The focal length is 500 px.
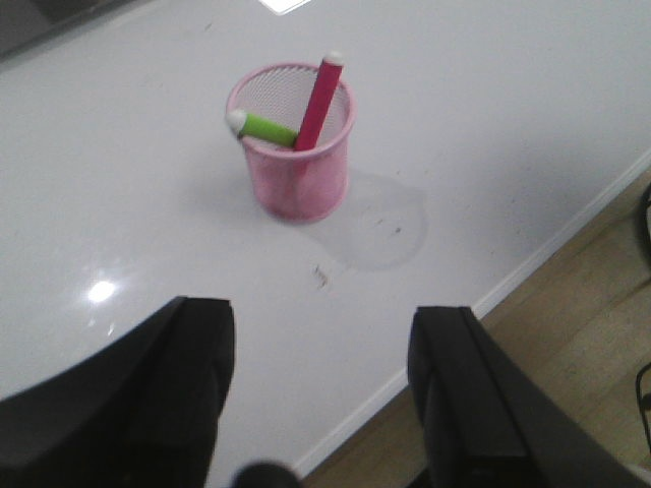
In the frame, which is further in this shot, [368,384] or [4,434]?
[368,384]

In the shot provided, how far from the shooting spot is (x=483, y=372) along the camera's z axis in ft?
0.291

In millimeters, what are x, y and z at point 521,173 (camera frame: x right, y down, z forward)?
(166, -41, 427)

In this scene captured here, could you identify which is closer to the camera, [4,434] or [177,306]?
[4,434]

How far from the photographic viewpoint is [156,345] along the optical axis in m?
0.092

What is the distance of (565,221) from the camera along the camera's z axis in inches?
15.91

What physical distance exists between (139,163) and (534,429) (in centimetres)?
42.1

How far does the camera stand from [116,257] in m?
0.395

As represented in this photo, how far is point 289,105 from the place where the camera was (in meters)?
0.380

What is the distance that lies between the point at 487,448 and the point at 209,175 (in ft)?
1.268

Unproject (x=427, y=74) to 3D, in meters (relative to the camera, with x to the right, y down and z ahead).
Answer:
(0.098, -0.141, 0.482)

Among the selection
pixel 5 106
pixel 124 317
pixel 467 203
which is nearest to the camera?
pixel 124 317

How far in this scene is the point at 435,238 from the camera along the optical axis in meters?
0.399

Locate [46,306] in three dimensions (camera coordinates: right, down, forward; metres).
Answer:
(-0.210, 0.064, 0.377)

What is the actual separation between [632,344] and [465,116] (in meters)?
0.898

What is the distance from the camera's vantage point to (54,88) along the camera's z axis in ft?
1.580

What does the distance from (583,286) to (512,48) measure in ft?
2.724

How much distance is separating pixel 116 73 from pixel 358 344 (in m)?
0.351

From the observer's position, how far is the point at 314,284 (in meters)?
0.382

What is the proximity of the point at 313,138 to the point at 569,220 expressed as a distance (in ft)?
0.712

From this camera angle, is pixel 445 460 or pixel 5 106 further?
pixel 5 106

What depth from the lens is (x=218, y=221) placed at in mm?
410

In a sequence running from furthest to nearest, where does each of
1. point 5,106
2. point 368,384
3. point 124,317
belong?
point 5,106 → point 124,317 → point 368,384
